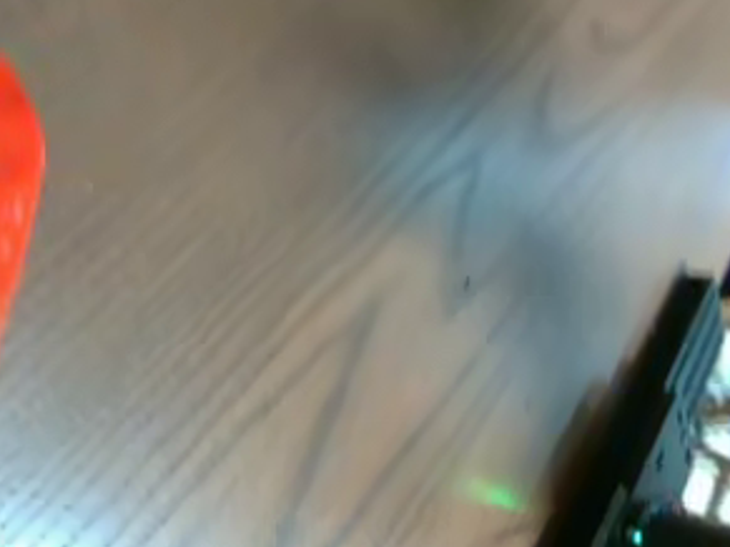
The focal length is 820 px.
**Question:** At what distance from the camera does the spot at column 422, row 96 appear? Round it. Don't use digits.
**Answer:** Twelve inches

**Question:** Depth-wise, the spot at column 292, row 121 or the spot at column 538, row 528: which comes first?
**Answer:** The spot at column 292, row 121

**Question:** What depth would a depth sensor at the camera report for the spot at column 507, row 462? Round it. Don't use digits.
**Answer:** Fifteen inches

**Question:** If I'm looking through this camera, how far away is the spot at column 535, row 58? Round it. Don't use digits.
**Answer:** Fifteen inches

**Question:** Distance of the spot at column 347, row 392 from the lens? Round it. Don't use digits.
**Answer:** Eleven inches

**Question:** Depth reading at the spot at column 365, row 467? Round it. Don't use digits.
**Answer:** Twelve inches

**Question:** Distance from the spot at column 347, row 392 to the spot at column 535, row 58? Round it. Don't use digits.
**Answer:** Seven inches

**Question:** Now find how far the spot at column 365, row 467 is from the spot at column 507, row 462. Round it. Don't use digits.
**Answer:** Five inches

